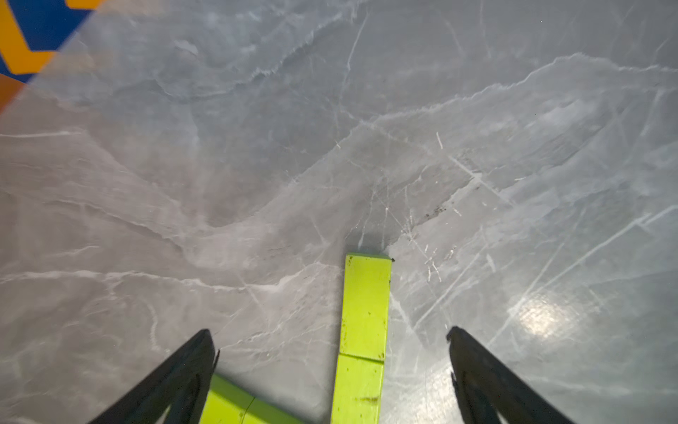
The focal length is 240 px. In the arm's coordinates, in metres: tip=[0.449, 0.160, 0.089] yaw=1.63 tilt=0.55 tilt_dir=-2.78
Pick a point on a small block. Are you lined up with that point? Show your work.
Small block: pixel (229, 401)
Where the gripper would land: (350, 295)
Offset right in the picture: about -0.086 m
Offset up in the picture: about -0.074 m
Picture right, in the arm's axes = (cos(yaw), sin(yaw)) = (cos(1.63), sin(1.63)) = (-0.059, 0.998)
Picture up, in the arm's axes = (-sin(yaw), cos(yaw)) = (-0.998, -0.059)
Move = offset right * picture right + offset up * picture up = -0.086 * (-0.059, 0.998) + (-0.074) * (-0.998, -0.059) = (0.079, -0.081) m
Target = tip + move = (0.449, 0.160) + (0.079, -0.081) = (0.528, 0.079) m
Length of the move = sqrt(0.079^2 + (-0.081)^2) = 0.113 m
Lined up (within 0.02 m)? 0.113 >= 0.02, so no
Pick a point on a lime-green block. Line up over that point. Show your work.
Lime-green block: pixel (368, 270)
Where the gripper would land: (350, 295)
Offset right in the picture: about 0.012 m
Offset up in the picture: about 0.015 m
Picture right, in the arm's axes = (cos(yaw), sin(yaw)) = (cos(1.63), sin(1.63)) = (-0.059, 0.998)
Picture up, in the arm's axes = (-sin(yaw), cos(yaw)) = (-0.998, -0.059)
Move = offset right * picture right + offset up * picture up = 0.012 * (-0.059, 0.998) + 0.015 * (-0.998, -0.059) = (-0.016, 0.011) m
Target = tip + move = (0.449, 0.160) + (-0.016, 0.011) = (0.433, 0.171) m
Length of the move = sqrt((-0.016)^2 + 0.011^2) = 0.019 m
Lined up already (within 0.02 m)? 0.019 < 0.02, so yes
